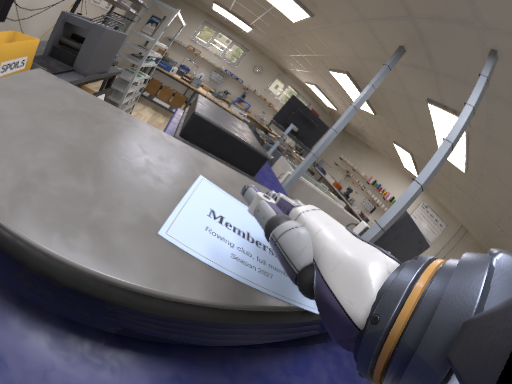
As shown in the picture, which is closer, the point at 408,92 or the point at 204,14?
the point at 408,92

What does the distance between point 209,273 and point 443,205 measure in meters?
6.016

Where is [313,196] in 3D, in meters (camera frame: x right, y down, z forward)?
(0.649, 0.051, 2.189)

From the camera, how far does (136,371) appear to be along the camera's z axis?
0.430 ft

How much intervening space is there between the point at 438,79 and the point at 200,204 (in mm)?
2385

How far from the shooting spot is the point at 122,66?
4.376 meters

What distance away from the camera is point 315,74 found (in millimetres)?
4171

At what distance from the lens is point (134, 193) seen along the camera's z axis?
0.571 ft

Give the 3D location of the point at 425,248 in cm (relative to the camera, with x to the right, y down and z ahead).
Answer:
(111.1, 37.0, 93.7)

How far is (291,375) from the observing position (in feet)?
0.788

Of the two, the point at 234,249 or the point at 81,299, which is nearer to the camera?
the point at 81,299

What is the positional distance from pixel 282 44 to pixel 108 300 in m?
5.030

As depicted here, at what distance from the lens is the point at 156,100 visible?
3.520 meters

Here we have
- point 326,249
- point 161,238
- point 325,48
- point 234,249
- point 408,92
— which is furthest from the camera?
point 325,48

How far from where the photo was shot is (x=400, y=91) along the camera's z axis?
199.0 centimetres

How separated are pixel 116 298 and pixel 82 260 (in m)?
0.036

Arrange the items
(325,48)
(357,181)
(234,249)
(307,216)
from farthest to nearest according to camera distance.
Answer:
1. (357,181)
2. (325,48)
3. (234,249)
4. (307,216)

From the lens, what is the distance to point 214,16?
421.6 cm

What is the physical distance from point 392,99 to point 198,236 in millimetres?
3429

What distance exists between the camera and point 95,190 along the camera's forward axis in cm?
13.9

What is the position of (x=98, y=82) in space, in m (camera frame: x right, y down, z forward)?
(-3.295, -2.291, 2.798)

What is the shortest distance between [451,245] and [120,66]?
10.503 meters
